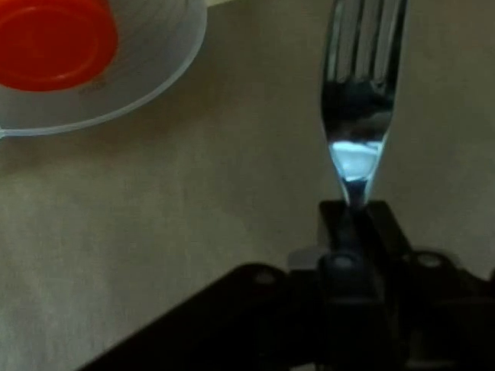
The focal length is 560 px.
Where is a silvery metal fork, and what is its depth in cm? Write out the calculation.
Location: (352, 147)
Edges: (322, 70), (396, 81)
Apparent span = sqrt((396 - 322)^2 + (81 - 70)^2) = 75 px
Actual span: about 2.3 cm
Depth = focal length * actual span / apparent span = 560 * 2.3 / 75 = 17.2 cm
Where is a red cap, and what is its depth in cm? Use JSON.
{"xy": [40, 27], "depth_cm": 19.8}
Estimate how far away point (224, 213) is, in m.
0.285
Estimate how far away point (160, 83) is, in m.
0.270
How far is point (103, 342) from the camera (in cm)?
26.4
